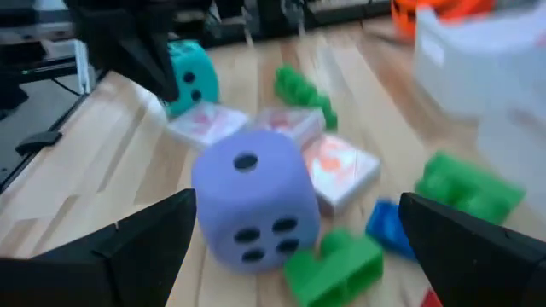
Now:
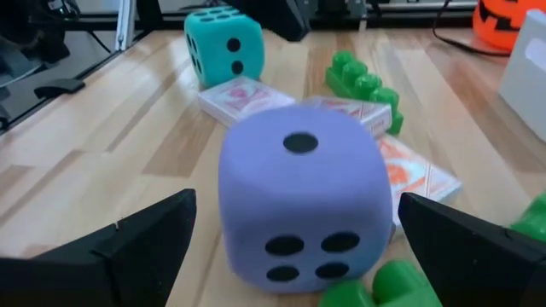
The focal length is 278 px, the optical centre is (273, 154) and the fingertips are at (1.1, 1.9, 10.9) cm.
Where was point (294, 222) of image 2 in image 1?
[250, 217]
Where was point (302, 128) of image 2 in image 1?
[246, 150]
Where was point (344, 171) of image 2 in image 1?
[277, 178]
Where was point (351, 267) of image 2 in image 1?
[300, 240]
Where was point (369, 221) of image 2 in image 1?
[301, 207]
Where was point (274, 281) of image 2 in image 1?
[249, 262]
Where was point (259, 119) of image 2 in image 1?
[215, 149]
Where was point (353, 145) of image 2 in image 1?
[283, 157]
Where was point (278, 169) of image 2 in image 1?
[233, 183]
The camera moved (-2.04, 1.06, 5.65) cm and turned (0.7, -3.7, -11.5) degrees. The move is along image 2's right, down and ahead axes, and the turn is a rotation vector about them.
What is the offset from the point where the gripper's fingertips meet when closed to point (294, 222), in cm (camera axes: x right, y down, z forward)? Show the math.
Same point in image 1: (250, 217)
Lens distortion: small
With the camera's turn undone = (250, 217) rotated by (-0.7, 3.7, 11.5) degrees = (255, 216)
Shift in x = 255 - 294 = -39 px
Pixels from centre = 255 - 273 = -18 px
Depth = (focal length × move right - pixels from centre × move ahead) / shift = (278 × (-2.04) - (-18) × 5.65) / (-39) = (-567.12 - (-101.7)) / (-39) = -465.42 / (-39) = 11.9 cm
Right of the camera = (x - centre x) × depth / focal length = (294 - 273) × 11.9 / 278 = 0.9 cm
Down from the camera = (y - centre y) × depth / focal length = (222 - 154) × 11.9 / 278 = 2.9 cm
Offset = (right, down, depth) - fingertips = (0.9, 2.9, 11.9) - (1.1, 1.9, 10.9) = (-0.2, 1.0, 1.0) cm
If I closed now, would that point be between the fingertips? maybe
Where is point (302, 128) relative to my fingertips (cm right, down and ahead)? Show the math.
Same point in image 1: (246, 150)
Lens distortion: small
With the camera's turn undone = (246, 150) rotated by (-0.7, 3.7, 11.5) degrees = (265, 150)
Shift in x = 265 - 302 = -37 px
Pixels from centre = 265 - 273 = -8 px
Depth = (focal length × move right - pixels from centre × move ahead) / shift = (278 × (-2.04) - (-8) × 5.65) / (-37) = (-567.12 - (-45.2)) / (-37) = -521.92 / (-37) = 14.1 cm
Right of the camera = (x - centre x) × depth / focal length = (302 - 273) × 14.1 / 278 = 1.5 cm
Down from the camera = (y - centre y) × depth / focal length = (128 - 154) × 14.1 / 278 = -1.3 cm
Offset = (right, down, depth) - fingertips = (1.5, -1.3, 14.1) - (1.1, 1.9, 10.9) = (0.4, -3.2, 3.2) cm
If I closed now, would that point be between the fingertips? no
